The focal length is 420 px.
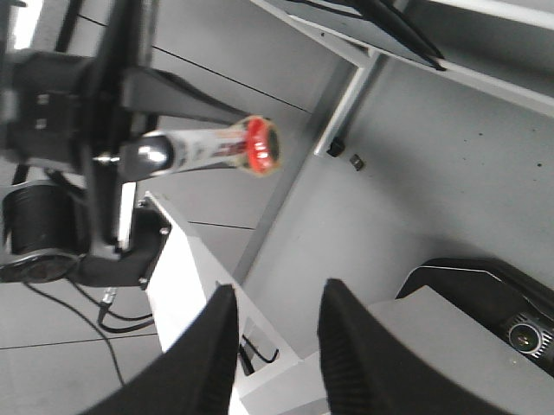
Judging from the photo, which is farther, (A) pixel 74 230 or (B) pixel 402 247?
(B) pixel 402 247

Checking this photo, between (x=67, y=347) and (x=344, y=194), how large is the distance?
914mm

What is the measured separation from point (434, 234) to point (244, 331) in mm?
639

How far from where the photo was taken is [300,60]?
1.107 m

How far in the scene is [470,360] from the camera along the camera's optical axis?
28.27 inches

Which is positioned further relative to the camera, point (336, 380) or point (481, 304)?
point (481, 304)

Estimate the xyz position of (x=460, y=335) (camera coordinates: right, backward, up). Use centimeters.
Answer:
(32.3, -76.9, -24.6)

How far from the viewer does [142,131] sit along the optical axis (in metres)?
0.244

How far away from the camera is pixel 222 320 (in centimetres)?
9.1

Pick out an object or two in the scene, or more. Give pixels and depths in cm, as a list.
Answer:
- marker (203, 150): 16.6 cm

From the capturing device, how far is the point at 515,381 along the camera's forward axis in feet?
2.280

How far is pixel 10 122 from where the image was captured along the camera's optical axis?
230 millimetres

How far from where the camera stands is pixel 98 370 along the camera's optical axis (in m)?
1.342

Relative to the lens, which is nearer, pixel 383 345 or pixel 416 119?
pixel 383 345

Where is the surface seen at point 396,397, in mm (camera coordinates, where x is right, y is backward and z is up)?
(17, -64, -30)

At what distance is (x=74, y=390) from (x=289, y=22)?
4.111ft

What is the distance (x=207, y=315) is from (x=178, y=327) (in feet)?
1.410

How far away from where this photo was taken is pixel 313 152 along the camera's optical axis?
1.306 metres
